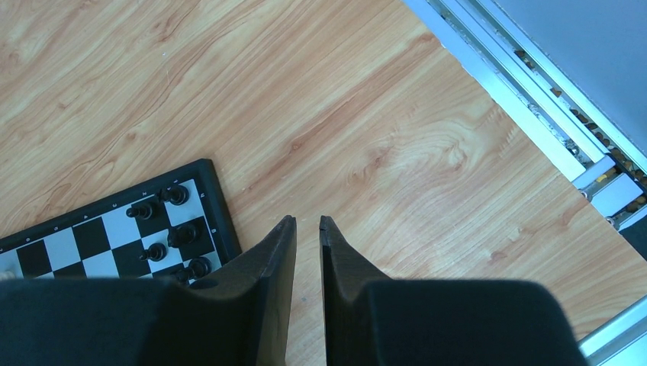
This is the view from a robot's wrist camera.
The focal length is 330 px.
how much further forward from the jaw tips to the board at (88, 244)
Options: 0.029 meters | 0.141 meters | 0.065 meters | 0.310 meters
0.065 meters

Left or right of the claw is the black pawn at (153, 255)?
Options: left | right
left

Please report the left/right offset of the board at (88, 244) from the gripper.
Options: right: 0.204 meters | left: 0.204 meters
left: 0.204 meters

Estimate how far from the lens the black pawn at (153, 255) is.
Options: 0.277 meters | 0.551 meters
0.277 meters

